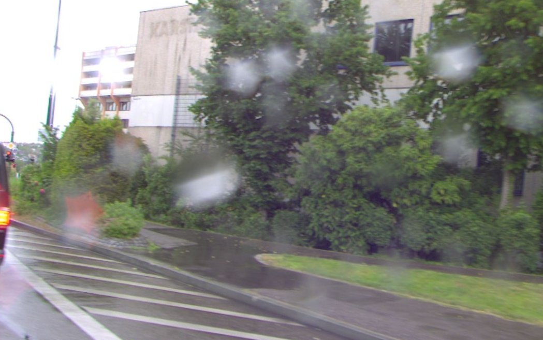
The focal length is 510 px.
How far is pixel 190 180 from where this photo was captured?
22.5 meters

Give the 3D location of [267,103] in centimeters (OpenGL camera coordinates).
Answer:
(-10, 210, -1751)

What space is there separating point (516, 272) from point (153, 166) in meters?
16.4

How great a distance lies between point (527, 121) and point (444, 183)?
9.42 ft

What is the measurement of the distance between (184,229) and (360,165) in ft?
27.8

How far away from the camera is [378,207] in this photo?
18.4m

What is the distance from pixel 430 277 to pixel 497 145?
5.01 meters

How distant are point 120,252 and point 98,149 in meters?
4.53

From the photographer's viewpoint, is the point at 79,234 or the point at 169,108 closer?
the point at 79,234

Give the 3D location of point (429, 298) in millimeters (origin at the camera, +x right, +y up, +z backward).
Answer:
(2968, -2320, -9179)

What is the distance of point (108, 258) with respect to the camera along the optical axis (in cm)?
1178

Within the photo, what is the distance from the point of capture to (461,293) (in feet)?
31.1

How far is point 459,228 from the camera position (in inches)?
552

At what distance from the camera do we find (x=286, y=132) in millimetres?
18365

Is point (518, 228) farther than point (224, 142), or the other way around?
point (224, 142)

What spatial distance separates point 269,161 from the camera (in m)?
18.8

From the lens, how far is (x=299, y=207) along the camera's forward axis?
757 inches

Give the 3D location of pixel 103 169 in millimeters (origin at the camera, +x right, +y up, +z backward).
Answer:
(-4781, -29, -15388)

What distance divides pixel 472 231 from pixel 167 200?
13960mm

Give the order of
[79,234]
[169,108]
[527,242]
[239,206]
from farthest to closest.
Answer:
[169,108]
[239,206]
[79,234]
[527,242]

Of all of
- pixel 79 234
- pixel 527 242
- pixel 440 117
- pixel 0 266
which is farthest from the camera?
pixel 440 117

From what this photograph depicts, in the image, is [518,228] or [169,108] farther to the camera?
[169,108]

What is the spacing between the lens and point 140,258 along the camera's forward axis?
11.1 metres
